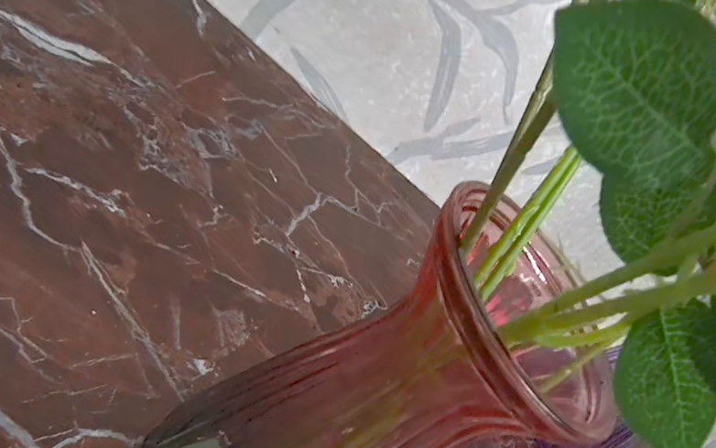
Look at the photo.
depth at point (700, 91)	4.5in
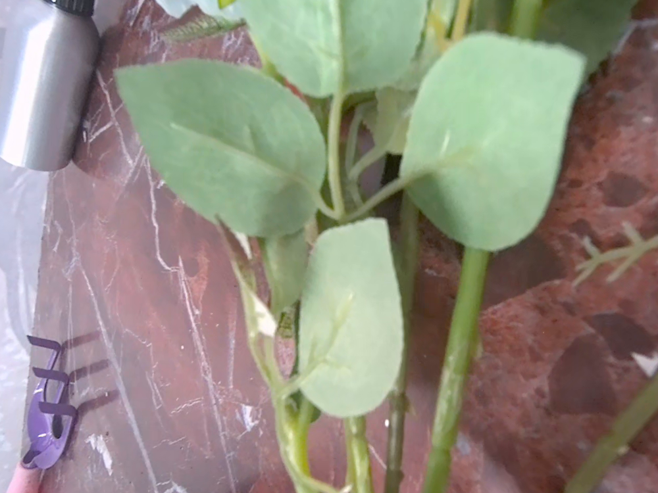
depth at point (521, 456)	3.8in
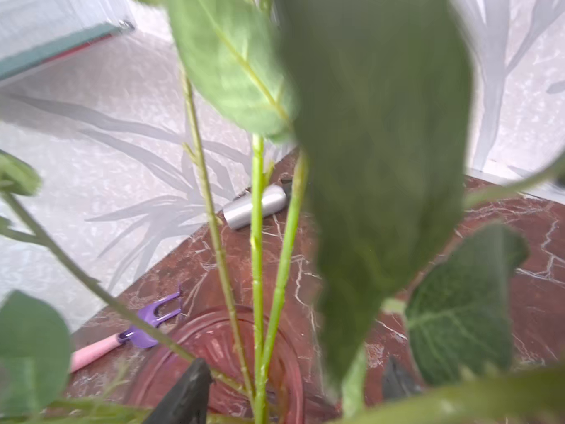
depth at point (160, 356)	6.3in
